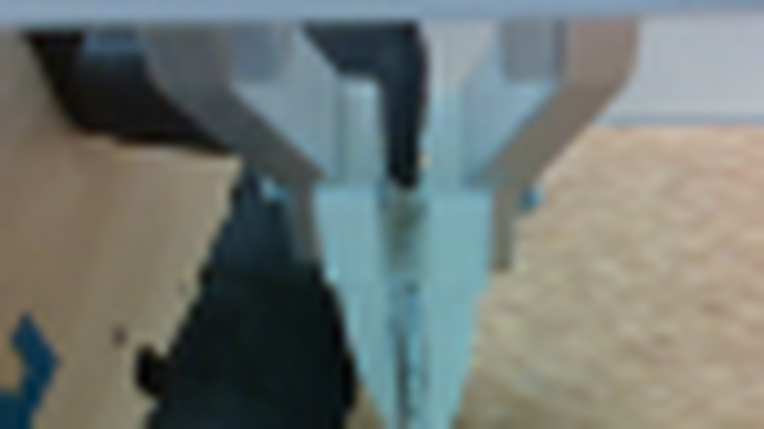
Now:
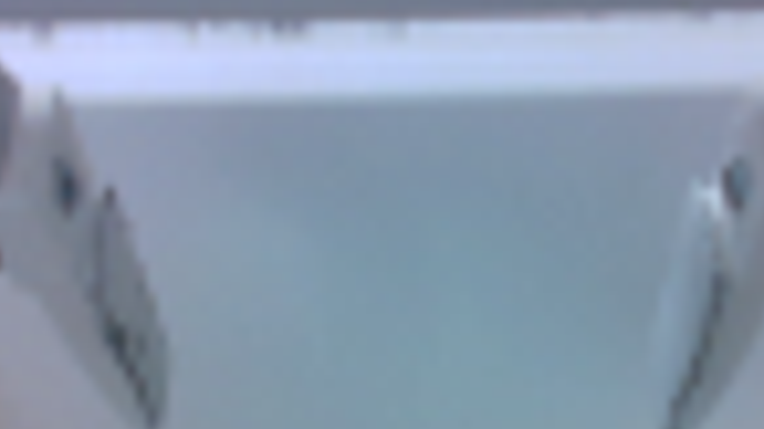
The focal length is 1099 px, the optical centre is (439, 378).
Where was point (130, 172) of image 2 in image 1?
out of view
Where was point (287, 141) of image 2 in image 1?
out of view
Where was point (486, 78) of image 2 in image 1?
out of view
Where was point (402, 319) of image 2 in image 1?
out of view
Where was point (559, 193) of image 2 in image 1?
out of view
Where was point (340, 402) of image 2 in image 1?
out of view
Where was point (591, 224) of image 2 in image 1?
out of view
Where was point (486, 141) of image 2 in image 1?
out of view
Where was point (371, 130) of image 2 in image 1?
out of view
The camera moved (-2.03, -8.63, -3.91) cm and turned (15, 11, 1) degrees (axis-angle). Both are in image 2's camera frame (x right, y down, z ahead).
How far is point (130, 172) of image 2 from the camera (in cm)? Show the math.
In image 1: out of view, so can't triangulate
Depth by eye ≈ 35.8 cm
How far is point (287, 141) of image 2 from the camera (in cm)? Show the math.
In image 1: out of view, so can't triangulate
Depth by eye ≈ 35.5 cm
